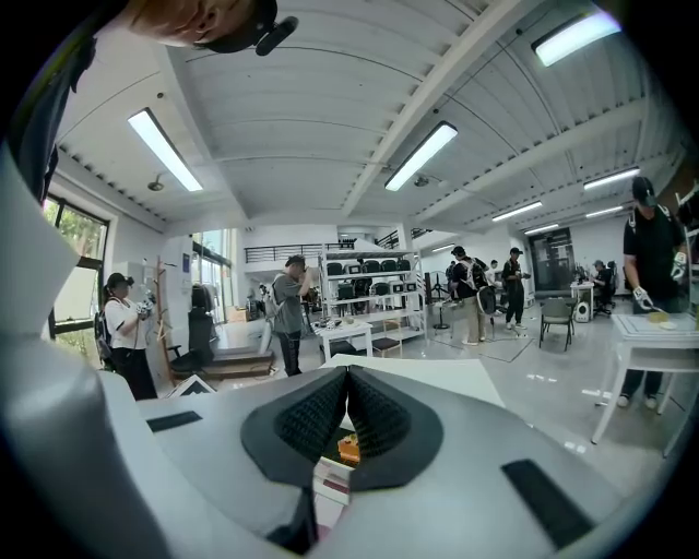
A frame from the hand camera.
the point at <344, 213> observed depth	3.148 m
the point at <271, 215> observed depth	2.769 m
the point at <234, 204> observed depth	2.082 m
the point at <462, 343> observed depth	2.565 m
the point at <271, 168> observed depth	1.770 m
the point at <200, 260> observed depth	3.847 m
